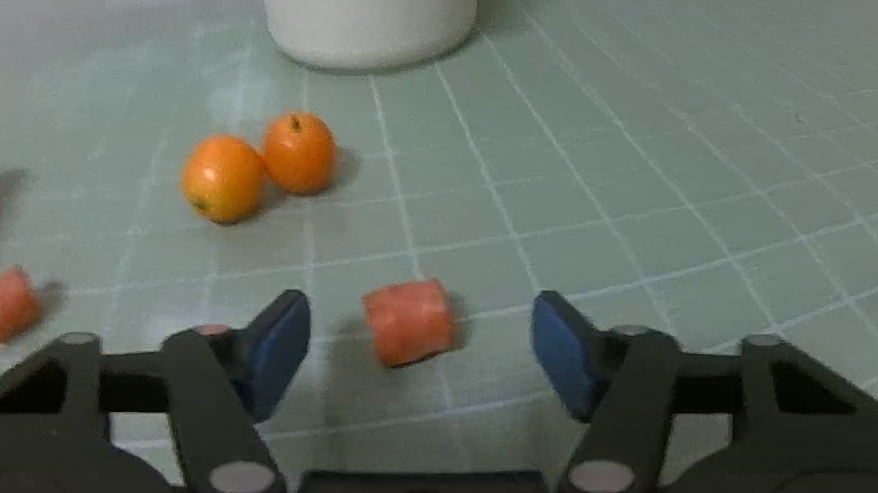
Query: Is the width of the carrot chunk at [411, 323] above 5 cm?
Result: No
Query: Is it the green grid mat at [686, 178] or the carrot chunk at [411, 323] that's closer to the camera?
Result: The carrot chunk
